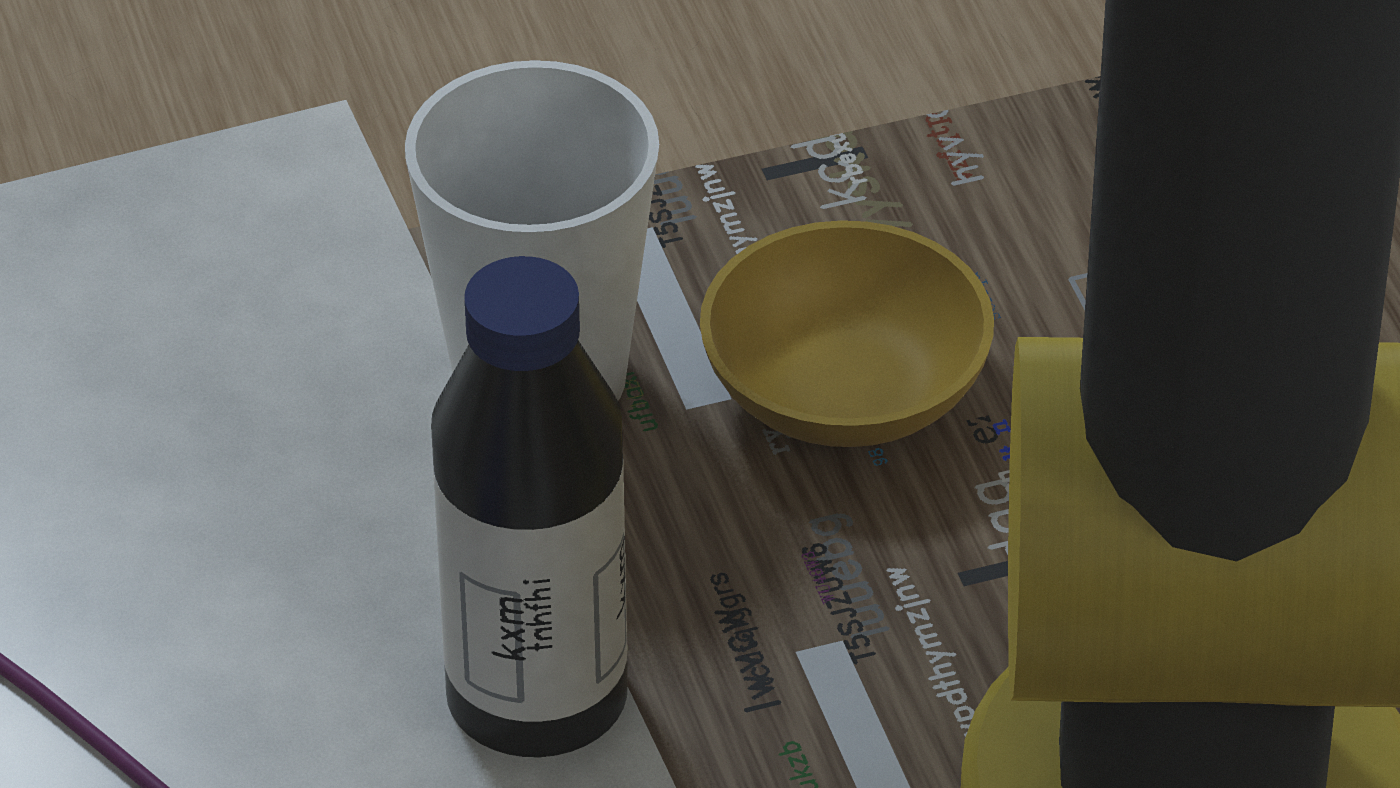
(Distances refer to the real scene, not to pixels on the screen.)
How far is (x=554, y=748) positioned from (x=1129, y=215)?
304 mm

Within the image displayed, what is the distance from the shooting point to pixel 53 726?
5.151ft

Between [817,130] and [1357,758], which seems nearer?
[1357,758]

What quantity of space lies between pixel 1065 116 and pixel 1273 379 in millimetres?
408

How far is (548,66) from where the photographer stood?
1625 mm

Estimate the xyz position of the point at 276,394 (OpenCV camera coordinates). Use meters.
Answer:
(-0.125, 0.000, 1.663)

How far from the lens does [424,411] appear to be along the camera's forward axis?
1.657 meters

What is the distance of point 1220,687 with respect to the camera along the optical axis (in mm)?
1427

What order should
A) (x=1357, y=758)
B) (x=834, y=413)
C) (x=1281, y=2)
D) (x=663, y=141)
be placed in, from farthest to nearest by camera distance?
(x=663, y=141) → (x=834, y=413) → (x=1357, y=758) → (x=1281, y=2)

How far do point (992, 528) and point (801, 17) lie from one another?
1.160 m

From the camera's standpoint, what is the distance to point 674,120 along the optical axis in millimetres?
2710

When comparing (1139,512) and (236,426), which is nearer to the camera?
(1139,512)

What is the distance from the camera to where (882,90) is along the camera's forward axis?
2724 millimetres

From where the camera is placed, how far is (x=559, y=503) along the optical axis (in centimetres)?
149.2

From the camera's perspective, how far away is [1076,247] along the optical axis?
1709mm

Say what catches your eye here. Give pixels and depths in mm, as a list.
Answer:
- bottle (530, 520): 1494 mm
- cup (534, 175): 1648 mm

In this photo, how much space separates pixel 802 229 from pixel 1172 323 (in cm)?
34.2

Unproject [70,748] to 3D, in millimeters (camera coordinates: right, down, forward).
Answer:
(-175, 99, 1564)
